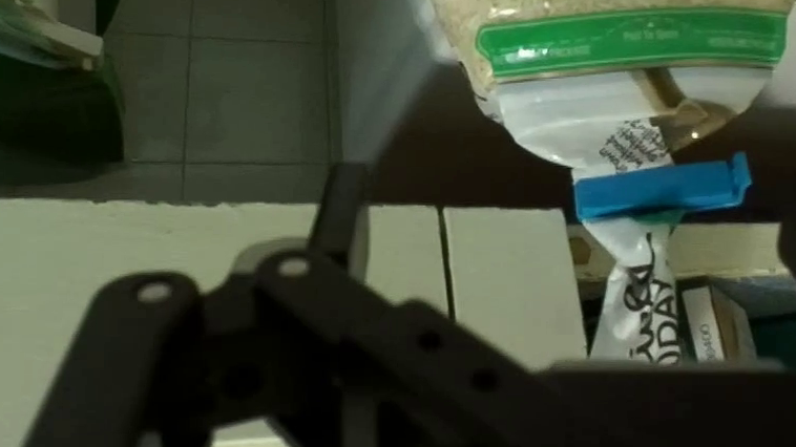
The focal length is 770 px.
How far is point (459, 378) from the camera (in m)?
0.085
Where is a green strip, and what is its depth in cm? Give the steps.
Pixel: (649, 38)
Edge pixels: (479, 49), (784, 33)
Size in the image = sqrt((784 - 479)**2 + (49 - 33)**2) = 305 px
True size ~ 10.7 cm
Depth = focal length * true size / size in the image = 770 * 10.7 / 305 = 27.0 cm
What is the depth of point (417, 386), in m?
0.084
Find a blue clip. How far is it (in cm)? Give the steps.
Pixel: (696, 188)
Edge pixels: (577, 206), (750, 178)
Size in the image = sqrt((750 - 577)**2 + (206 - 178)**2) = 175 px
True size ~ 5.7 cm
Depth = focal length * true size / size in the image = 770 * 5.7 / 175 = 25.1 cm
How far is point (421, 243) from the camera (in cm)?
26.0
